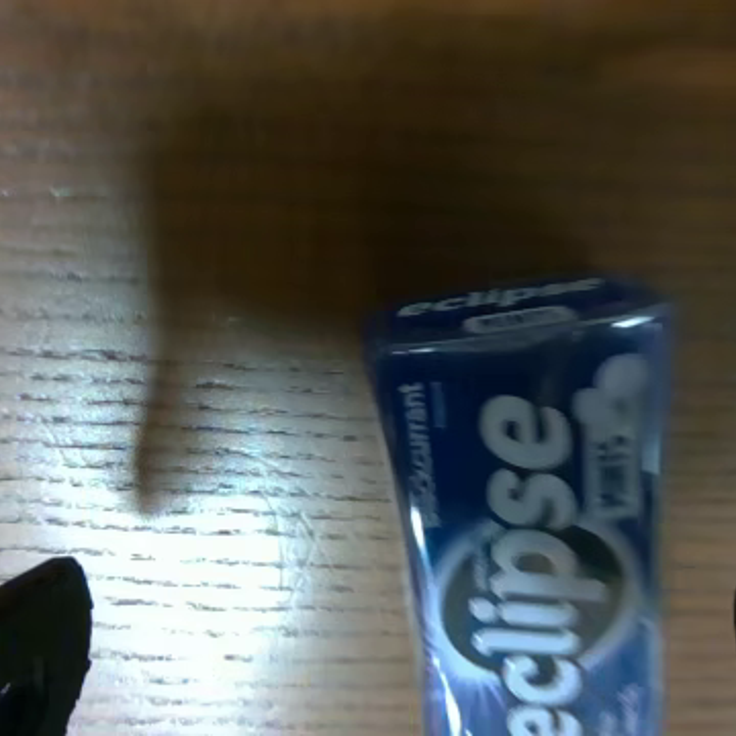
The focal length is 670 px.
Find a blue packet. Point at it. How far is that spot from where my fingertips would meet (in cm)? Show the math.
Where the fingertips would meet: pixel (401, 608), depth ≈ 9.5 cm
Blue packet: pixel (520, 369), depth ≈ 8.0 cm
Forward = object depth - fingertip depth = 8.0 - 9.5 = -1.5 cm
Right of the fingertips ≈ 1.4 cm
Down from the fingertips ≈ -3.4 cm
Distance = √(forward² + right² + down²) = √((-1.5)² + 1.4² + (-3.4)²) = 4.0 cm
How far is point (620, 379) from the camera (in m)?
0.081
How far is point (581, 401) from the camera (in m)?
0.082
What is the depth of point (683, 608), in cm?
12.2
